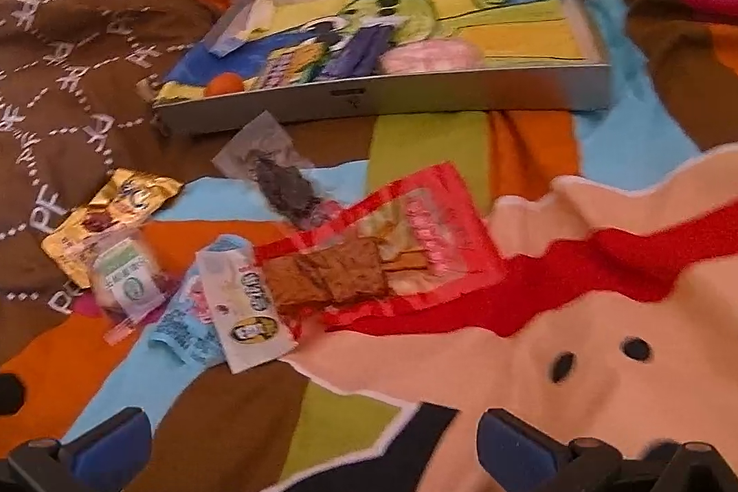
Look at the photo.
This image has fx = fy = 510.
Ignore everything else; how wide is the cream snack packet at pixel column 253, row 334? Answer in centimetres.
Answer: Probably around 3.5 centimetres.
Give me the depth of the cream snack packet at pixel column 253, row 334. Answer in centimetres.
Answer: The cream snack packet at pixel column 253, row 334 sits about 27.5 centimetres away.
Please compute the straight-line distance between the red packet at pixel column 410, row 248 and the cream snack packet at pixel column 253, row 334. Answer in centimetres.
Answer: Roughly 9.9 centimetres.
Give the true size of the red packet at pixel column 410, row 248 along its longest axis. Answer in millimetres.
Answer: I'd say 125 millimetres.
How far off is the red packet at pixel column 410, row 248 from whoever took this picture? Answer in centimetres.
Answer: 28.3 centimetres or so.
